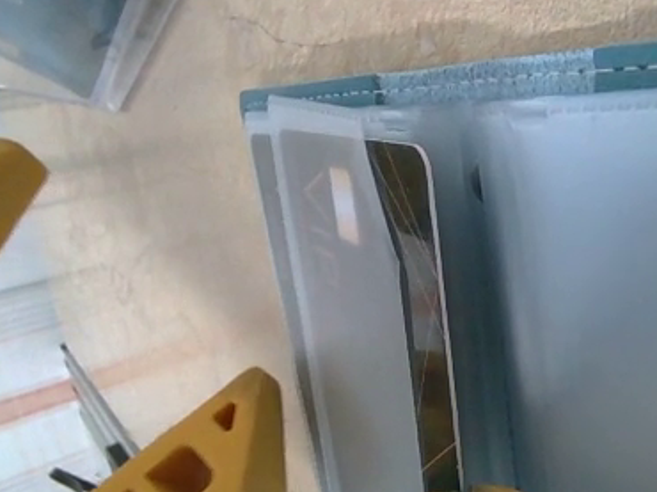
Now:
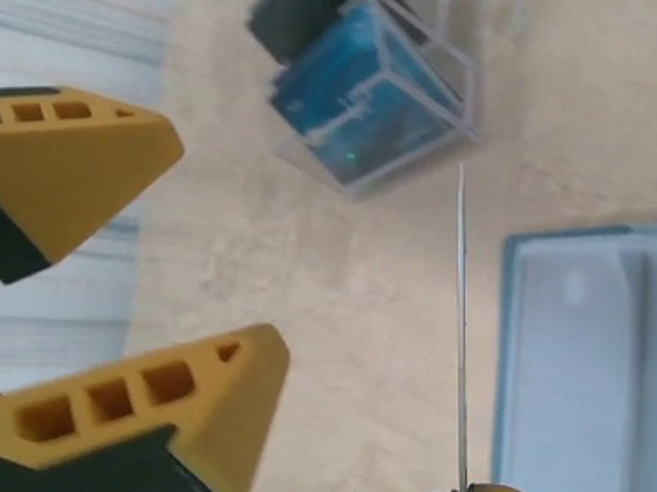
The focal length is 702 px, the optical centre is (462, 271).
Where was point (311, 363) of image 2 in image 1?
[160, 323]
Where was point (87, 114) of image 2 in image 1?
moved
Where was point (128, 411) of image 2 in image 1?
moved
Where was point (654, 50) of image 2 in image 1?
out of view
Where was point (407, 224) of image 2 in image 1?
[165, 136]
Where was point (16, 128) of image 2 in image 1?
out of view
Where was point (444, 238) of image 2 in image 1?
[199, 150]
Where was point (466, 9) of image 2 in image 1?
out of view
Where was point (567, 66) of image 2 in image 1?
out of view
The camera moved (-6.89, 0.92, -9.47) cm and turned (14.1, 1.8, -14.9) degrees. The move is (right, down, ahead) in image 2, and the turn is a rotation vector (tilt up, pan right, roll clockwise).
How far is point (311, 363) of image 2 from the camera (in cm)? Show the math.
In image 1: (160, 323)
Lens distortion: small
With the camera's turn undone = (160, 323) rotated by (-14.1, -1.8, 14.9) degrees = (96, 415)
Parallax in x = 96 - 311 = -215 px
Pixels from centre = 96 - 462 = -366 px
Depth = (focal length × move right - pixels from centre × move ahead) / parallax = (702 × (-6.89) - (-366) × (-9.47)) / (-215) = (-4836.78 - 3466.02) / (-215) = -8302.8 / (-215) = 38.6 cm
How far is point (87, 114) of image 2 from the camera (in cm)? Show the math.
In image 1: it moved, so can't triangulate
Depth by eye ≈ 22.0 cm
